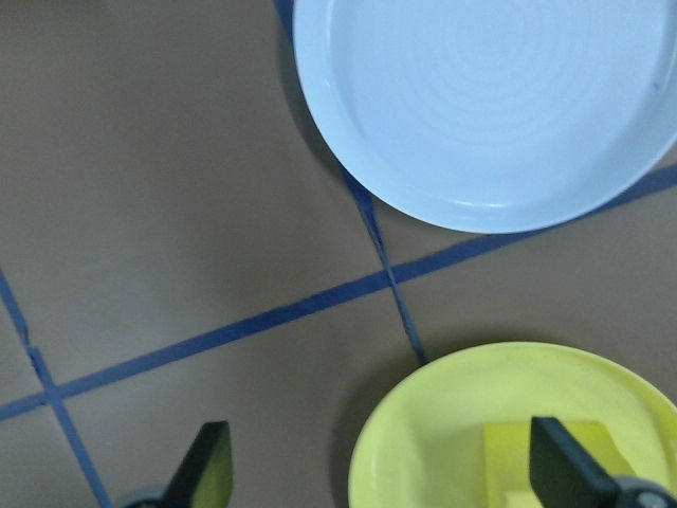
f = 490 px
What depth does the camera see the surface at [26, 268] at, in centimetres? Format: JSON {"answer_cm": 31.6}
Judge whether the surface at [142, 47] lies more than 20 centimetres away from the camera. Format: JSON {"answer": true}
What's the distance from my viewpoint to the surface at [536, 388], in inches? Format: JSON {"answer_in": 10.7}
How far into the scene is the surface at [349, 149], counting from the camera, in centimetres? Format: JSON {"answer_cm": 27.0}
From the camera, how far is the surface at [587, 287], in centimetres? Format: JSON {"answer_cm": 26.6}
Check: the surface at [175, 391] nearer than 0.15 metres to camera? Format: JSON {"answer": false}
